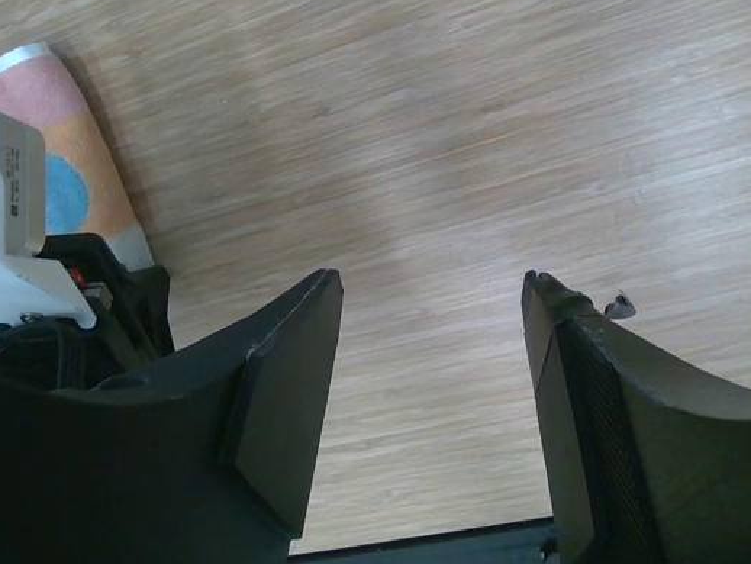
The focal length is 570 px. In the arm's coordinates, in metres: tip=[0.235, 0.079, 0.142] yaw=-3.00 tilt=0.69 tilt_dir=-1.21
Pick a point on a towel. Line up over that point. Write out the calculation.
Towel: pixel (26, 84)
Spot straight below the gripper: (482, 202)
Gap right in the image ≈ -0.237 m
Gap up in the image ≈ 0.056 m
Image right, in the arm's axes = (cos(yaw), sin(yaw)) = (cos(-3.00), sin(-3.00)) = (-0.990, -0.141)
Image up, in the arm's axes = (-sin(yaw), cos(yaw)) = (0.141, -0.990)
Move = gap right * image right + gap up * image up = -0.237 * (-0.990, -0.141) + 0.056 * (0.141, -0.990) = (0.243, -0.022) m
Target = tip + move = (0.235, 0.079) + (0.243, -0.022) = (0.478, 0.057) m
Distance to move = sqrt(0.243^2 + (-0.022)^2) = 0.244 m
Lined up before moving (within 0.02 m)? 0.244 >= 0.02, so no
